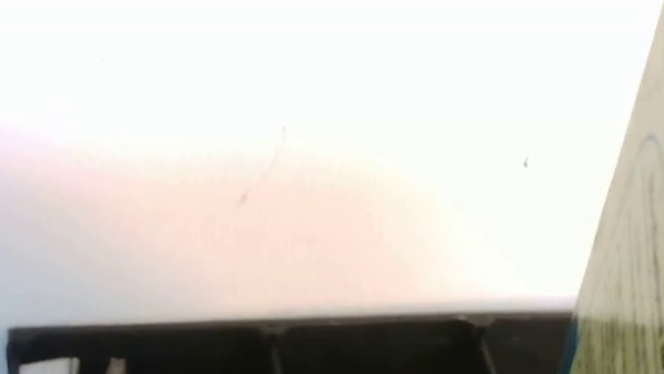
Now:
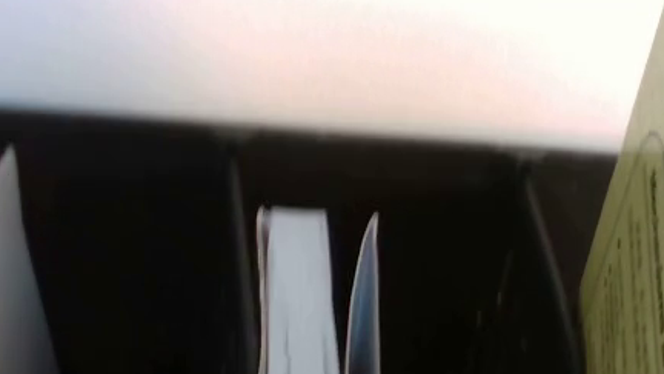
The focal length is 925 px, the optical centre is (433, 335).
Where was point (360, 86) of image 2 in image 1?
[358, 286]
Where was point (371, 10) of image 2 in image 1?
[364, 238]
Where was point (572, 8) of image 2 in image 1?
[505, 223]
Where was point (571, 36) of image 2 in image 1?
[506, 240]
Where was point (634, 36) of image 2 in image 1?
[551, 236]
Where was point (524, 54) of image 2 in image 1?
[474, 254]
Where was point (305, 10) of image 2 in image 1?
[318, 242]
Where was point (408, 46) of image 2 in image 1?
[391, 257]
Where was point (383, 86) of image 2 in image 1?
[375, 284]
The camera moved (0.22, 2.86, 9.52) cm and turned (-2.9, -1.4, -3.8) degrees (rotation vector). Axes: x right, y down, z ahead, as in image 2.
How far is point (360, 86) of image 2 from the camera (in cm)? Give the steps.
Match in image 1: (358, 286)
Lens distortion: small
Without the rotation = (358, 286) rotated by (2.9, 1.4, 3.8) degrees = (385, 235)
Parallax in y = 235 − 86 = 149 px
Pixels from centre = 235 − 335 = -100 px
Depth = (focal length × move down − pixels from centre × move ahead) / parallax = (925 × 2.86 − (-100) × 9.52) / 149 = (2645.5 − (-952)) / 149 = 3597.5 / 149 = 24.1 cm
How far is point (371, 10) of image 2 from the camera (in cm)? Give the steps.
Match in image 1: (364, 238)
Lens distortion: small
Without the rotation = (364, 238) rotated by (2.9, 1.4, 3.8) degrees = (394, 187)
Parallax in y = 187 − 10 = 177 px
Pixels from centre = 187 − 335 = -148 px
Depth = (focal length × move down − pixels from centre × move ahead) / parallax = (925 × 2.86 − (-148) × 9.52) / 177 = (2645.5 − (-1408.96)) / 177 = 4054.46 / 177 = 22.9 cm
